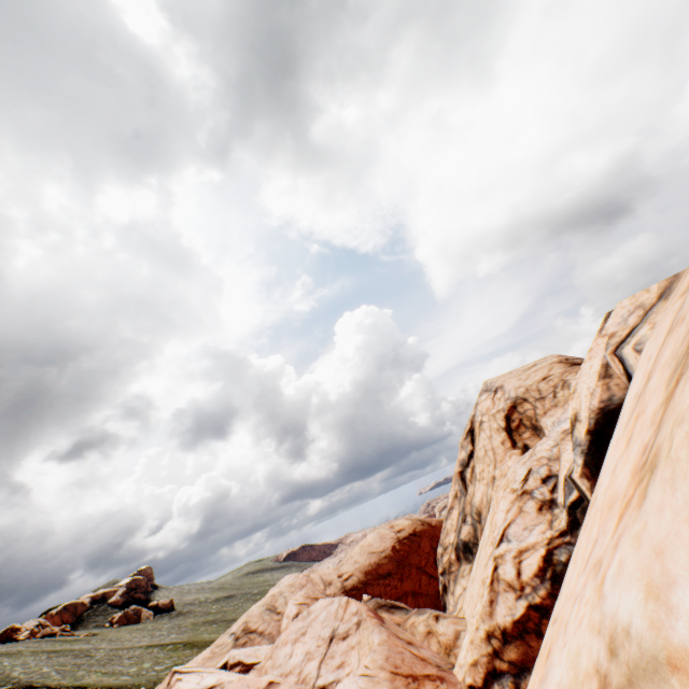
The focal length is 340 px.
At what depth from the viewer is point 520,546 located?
418 inches

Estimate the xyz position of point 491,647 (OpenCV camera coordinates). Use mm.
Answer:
(4072, 8398, 9547)

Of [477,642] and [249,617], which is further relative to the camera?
[249,617]

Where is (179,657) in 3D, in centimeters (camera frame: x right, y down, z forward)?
(-2458, 4653, 5125)

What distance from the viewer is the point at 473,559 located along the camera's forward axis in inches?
687

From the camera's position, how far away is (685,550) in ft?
3.42

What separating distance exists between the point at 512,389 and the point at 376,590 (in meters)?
16.3

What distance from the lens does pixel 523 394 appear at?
16.3 m

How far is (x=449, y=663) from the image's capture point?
454 inches

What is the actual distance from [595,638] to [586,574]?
2.95 ft

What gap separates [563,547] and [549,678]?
9560mm

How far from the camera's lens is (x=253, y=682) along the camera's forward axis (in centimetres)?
988

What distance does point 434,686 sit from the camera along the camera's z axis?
9.74 m

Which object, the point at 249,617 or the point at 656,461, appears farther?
the point at 249,617

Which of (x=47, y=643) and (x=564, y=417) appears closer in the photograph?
(x=564, y=417)

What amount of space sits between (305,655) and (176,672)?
4775 millimetres

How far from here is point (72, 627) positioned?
75.1m

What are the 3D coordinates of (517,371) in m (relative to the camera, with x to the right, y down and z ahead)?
(9.37, 1.49, 18.67)

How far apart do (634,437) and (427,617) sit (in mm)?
16528

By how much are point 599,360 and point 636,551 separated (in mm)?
8252

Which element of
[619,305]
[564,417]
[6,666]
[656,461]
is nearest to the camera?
[656,461]

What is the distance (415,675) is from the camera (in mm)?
10016

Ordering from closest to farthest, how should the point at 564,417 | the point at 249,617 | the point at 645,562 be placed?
the point at 645,562 → the point at 564,417 → the point at 249,617
